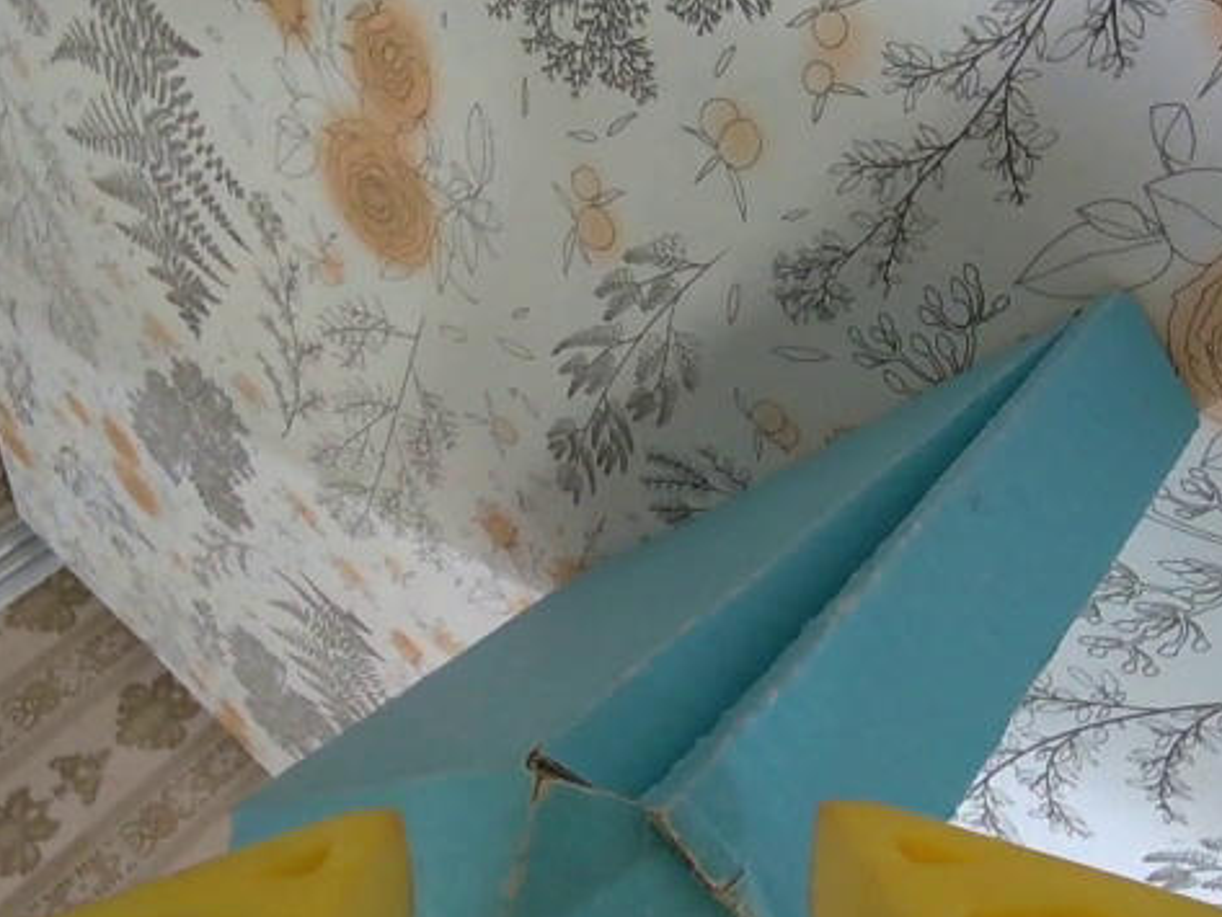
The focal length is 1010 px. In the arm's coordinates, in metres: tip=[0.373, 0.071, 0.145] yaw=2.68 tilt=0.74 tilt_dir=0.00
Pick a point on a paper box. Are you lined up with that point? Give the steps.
Paper box: at (611, 773)
Going straight down, the gripper lands at: (1100, 260)
Gap right in the image: about -0.008 m
Gap up in the image: about -0.006 m
Image right, in the arm's axes = (cos(yaw), sin(yaw)) = (cos(2.68), sin(2.68)) = (-0.895, 0.445)
Image up, in the arm's axes = (-sin(yaw), cos(yaw)) = (-0.445, -0.895)
Move = gap right * image right + gap up * image up = -0.008 * (-0.895, 0.445) + (-0.006) * (-0.445, -0.895) = (0.010, 0.002) m
New position = tip + move = (0.373, 0.071) + (0.010, 0.002) = (0.383, 0.073) m
Length of the move = sqrt(0.010^2 + 0.002^2) = 0.010 m
Lined up (within 0.02 m)? 0.010 < 0.02, so yes
